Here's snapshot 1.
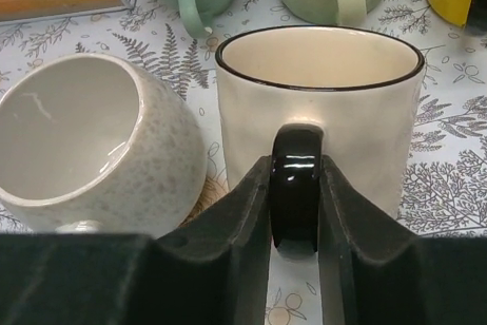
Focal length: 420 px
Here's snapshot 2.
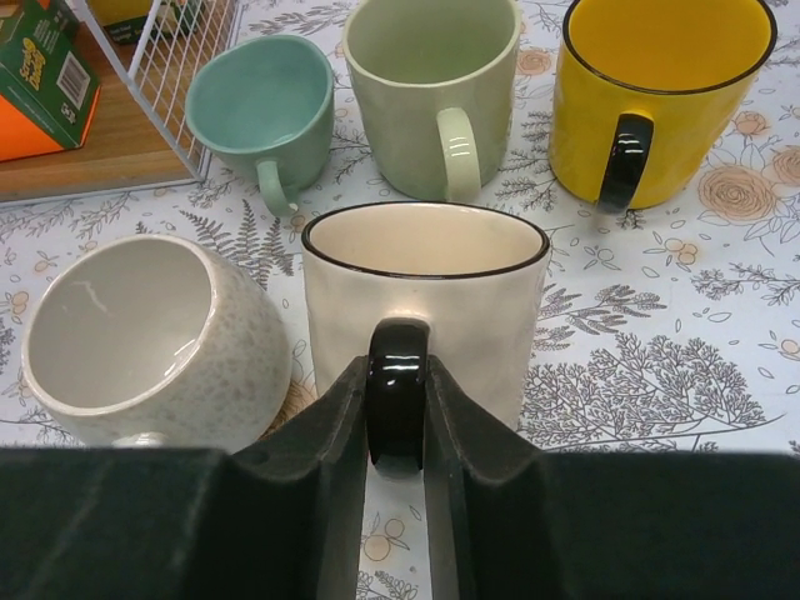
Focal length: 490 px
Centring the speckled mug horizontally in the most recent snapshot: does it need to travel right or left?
Right.
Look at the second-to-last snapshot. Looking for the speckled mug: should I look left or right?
Left.
